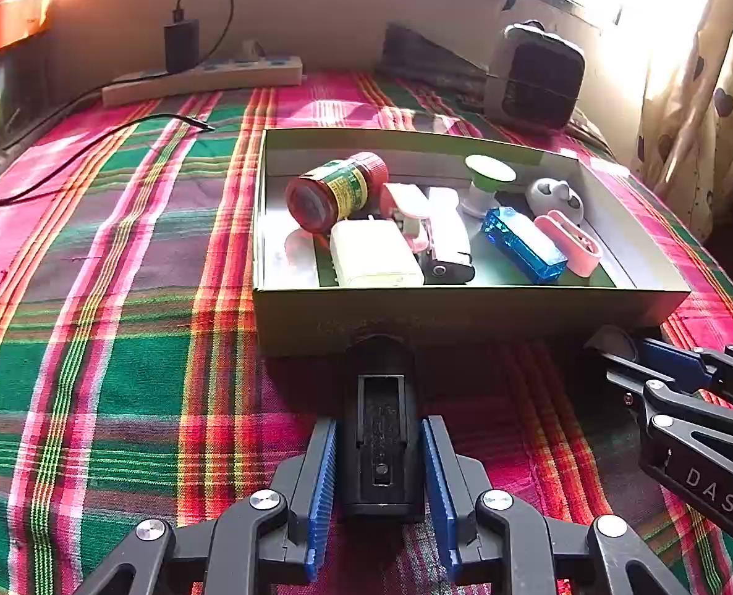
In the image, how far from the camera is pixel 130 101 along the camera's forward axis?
0.356 m

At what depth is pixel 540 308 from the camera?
0.149 m

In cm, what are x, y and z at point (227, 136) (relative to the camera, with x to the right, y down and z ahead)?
(-11.4, -13.5, 28.0)

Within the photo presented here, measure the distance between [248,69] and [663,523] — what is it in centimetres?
53.4

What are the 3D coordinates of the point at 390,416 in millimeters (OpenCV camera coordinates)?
(7, 37, 114)

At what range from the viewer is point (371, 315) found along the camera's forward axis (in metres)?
0.133

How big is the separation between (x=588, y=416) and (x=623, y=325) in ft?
0.226

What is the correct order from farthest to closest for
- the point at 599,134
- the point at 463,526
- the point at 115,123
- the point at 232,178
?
the point at 599,134
the point at 115,123
the point at 232,178
the point at 463,526

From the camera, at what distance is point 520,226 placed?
0.205 meters

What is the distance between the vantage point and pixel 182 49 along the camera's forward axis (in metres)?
0.353

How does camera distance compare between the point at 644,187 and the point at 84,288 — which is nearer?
the point at 84,288

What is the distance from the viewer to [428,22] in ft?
1.502

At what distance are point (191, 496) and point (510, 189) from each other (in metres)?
0.275

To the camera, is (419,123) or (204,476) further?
(419,123)

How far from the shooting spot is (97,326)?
14.1 cm

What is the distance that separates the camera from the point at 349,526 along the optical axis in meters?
0.102

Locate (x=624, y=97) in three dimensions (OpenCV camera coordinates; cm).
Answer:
(49.3, -40.5, 54.0)

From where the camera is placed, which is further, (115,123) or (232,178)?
(115,123)

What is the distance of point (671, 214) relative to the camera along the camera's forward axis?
35.0 centimetres

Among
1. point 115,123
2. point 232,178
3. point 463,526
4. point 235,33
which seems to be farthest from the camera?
point 235,33

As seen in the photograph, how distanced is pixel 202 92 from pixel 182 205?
27.1 cm

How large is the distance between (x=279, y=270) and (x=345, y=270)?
0.039 m

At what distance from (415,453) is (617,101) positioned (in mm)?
788
